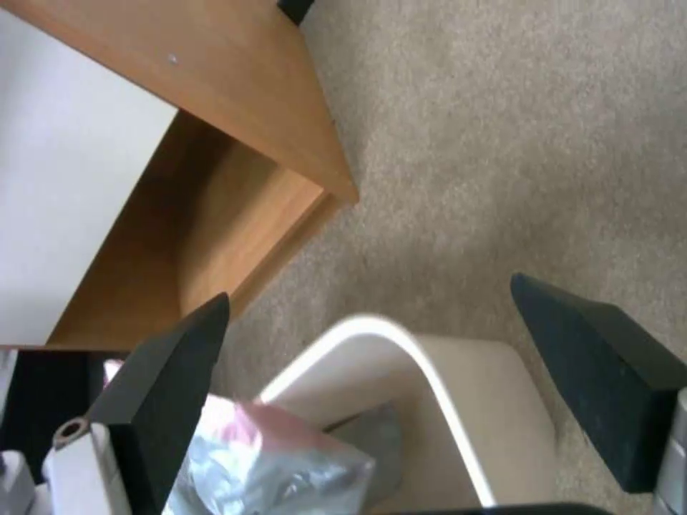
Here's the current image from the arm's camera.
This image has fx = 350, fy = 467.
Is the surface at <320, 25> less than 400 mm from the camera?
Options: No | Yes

No

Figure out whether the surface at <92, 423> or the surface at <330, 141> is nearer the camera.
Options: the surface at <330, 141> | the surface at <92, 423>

the surface at <92, 423>

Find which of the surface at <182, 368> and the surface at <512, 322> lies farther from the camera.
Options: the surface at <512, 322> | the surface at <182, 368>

the surface at <512, 322>

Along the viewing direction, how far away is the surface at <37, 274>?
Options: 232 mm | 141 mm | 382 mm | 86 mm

382 mm

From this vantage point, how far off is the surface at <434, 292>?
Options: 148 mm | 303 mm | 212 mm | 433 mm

433 mm

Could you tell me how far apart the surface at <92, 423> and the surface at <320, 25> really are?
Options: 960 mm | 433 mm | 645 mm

645 mm

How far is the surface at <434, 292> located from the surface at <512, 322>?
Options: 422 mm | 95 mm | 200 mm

95 mm

